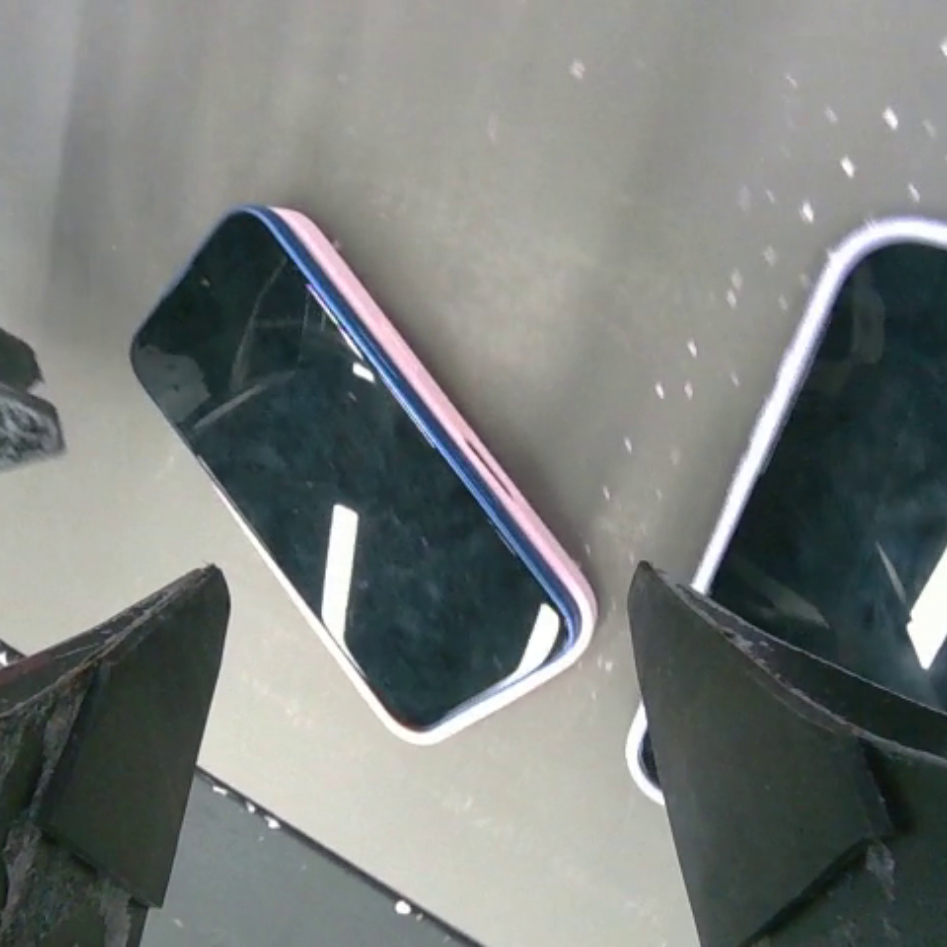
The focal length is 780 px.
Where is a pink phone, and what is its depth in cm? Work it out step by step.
Pixel: (444, 600)
Opposite edges: (190, 265), (518, 695)
Apparent size = √((518 - 190)² + (695 - 265)²) = 541 px
True size ≈ 14.6 cm
Depth = focal length × true size / apparent size = 780 × 14.6 / 541 = 21.0 cm
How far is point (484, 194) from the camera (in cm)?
19.9
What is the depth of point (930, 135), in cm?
16.1
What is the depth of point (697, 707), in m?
0.110
